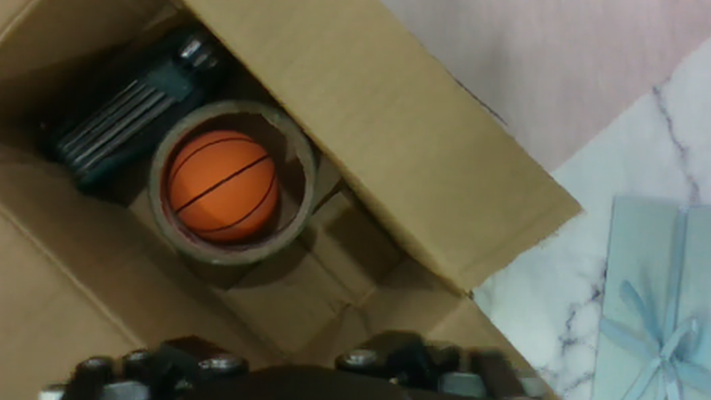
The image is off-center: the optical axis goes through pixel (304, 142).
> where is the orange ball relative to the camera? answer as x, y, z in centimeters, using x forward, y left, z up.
(36.4, 4.1, -2.1)
